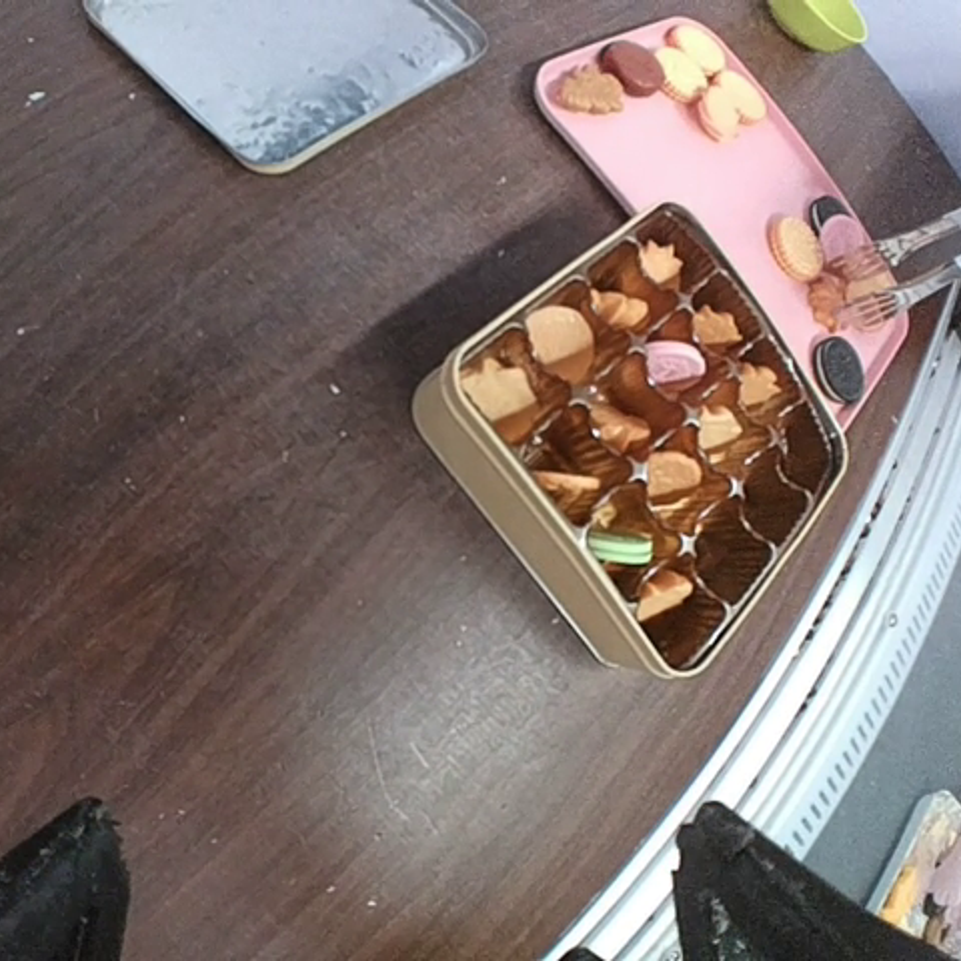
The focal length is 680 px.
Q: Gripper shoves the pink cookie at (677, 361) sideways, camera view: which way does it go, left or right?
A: right
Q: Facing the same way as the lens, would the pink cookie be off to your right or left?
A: right
